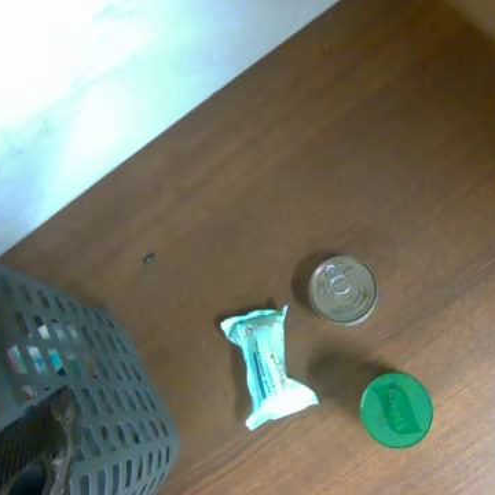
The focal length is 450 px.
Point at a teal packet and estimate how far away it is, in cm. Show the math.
Position in the image: (282, 396)
Opposite edges: (249, 314), (283, 416)
Apparent size = √((283 − 249)² + (416 − 314)²) = 108 px
Actual size ≈ 11.5 cm
Distance from the camera = focal length × actual size / apparent size = 450 × 11.5 / 108 = 47.9 cm
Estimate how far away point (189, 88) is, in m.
0.598
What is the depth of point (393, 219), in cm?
53.7
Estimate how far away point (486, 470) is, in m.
0.450
